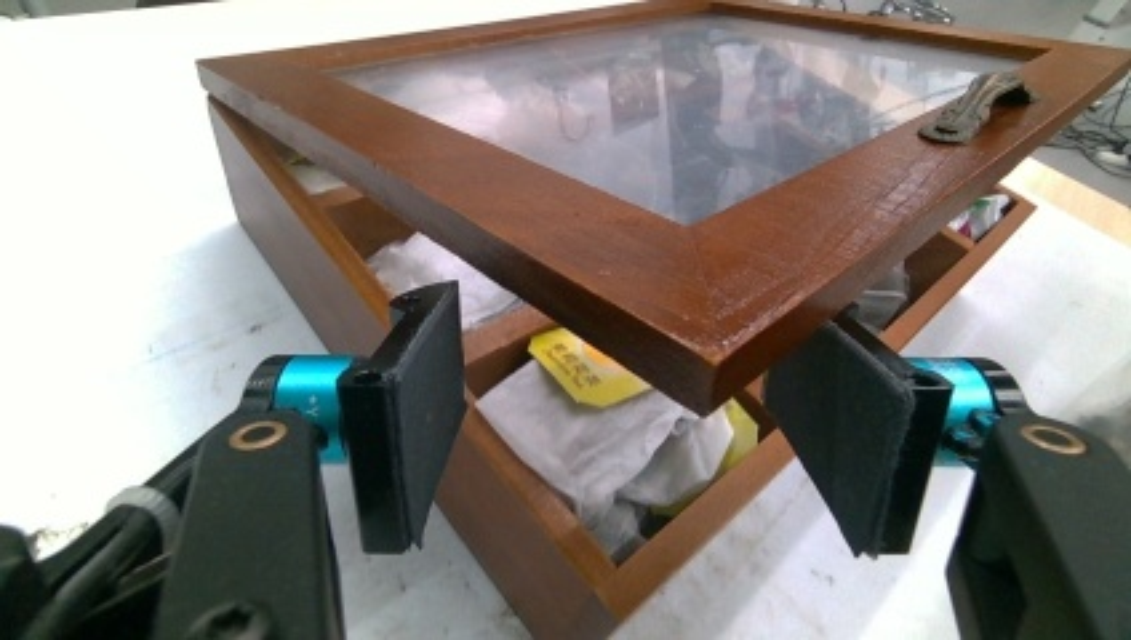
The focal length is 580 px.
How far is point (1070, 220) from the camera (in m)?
0.354
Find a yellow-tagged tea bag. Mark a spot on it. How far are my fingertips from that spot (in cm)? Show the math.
Where the fingertips would meet: at (618, 352), depth: about 11.2 cm
Yellow-tagged tea bag: at (598, 382), depth: about 13.0 cm
Ahead = object depth - fingertip depth = 13.0 - 11.2 = 1.8 cm
Right of the fingertips: about -0.3 cm
Down from the fingertips: about 0.8 cm
Distance = sqrt(ahead^2 + right^2 + down^2) = sqrt(1.8^2 + (-0.3)^2 + 0.8^2) = 2.0 cm
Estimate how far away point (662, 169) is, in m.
0.105
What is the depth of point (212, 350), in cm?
17.9
